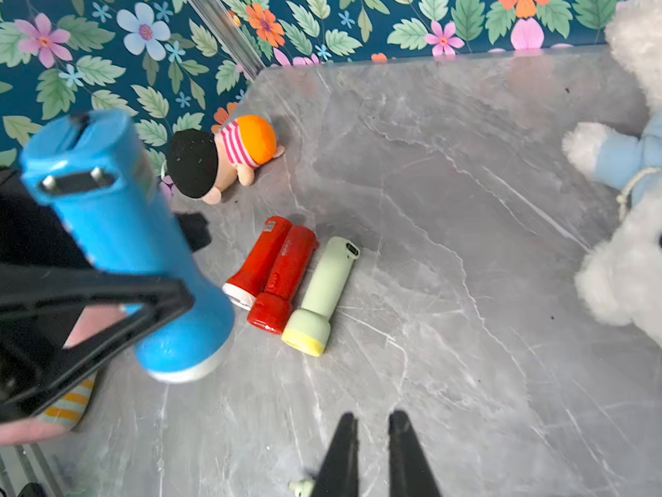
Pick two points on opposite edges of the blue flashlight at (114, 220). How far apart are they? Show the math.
Physical span ≈ 11.3 cm
Edge pixels: (59, 119), (200, 376)
Apparent span = √((200 - 59)² + (376 - 119)²) = 293 px
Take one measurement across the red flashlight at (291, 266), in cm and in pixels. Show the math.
Physical span ≈ 12.3 cm
Edge pixels: (262, 329), (309, 230)
Apparent span = √((309 - 262)² + (329 - 230)²) = 110 px
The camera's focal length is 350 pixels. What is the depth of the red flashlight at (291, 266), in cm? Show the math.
Distance from the camera = focal length × physical span / apparent span = 350 × 12.3 / 110 = 39.1 cm
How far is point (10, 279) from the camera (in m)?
0.123
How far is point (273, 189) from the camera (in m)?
0.557
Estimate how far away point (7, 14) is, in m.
0.503
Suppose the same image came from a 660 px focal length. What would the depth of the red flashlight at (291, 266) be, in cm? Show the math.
Distance from the camera = focal length × physical span / apparent span = 660 × 12.3 / 110 = 73.8 cm
